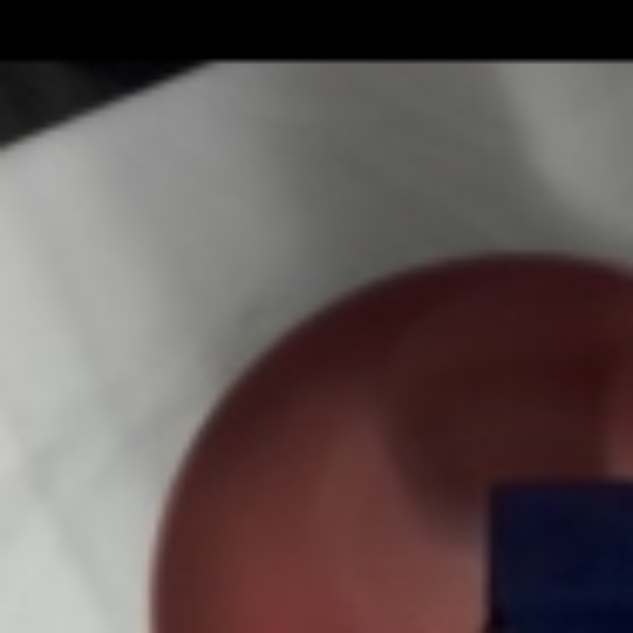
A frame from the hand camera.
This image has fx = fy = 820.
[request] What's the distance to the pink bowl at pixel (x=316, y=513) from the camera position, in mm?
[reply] 232 mm.
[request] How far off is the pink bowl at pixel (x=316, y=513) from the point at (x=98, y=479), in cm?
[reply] Roughly 6.7 cm in a straight line.
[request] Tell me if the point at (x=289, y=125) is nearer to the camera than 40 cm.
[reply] Yes.
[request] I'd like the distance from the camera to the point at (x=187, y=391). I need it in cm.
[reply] Its depth is about 24.9 cm.
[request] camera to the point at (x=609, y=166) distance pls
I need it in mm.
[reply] Roughly 232 mm from the viewpoint.
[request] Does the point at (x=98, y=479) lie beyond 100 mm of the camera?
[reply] Yes.
